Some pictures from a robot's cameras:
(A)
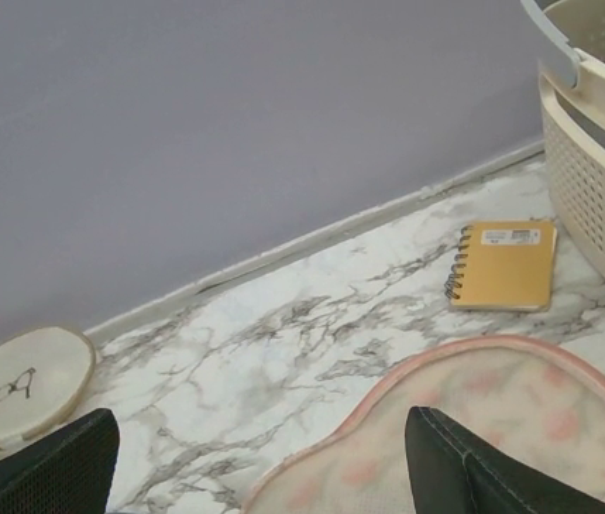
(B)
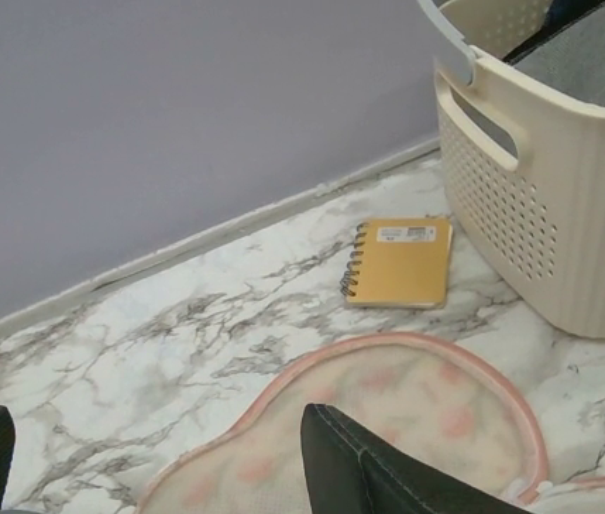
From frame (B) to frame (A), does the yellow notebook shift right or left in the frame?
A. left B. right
B
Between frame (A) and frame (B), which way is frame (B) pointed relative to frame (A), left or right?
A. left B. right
B
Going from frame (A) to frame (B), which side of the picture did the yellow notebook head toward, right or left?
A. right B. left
B
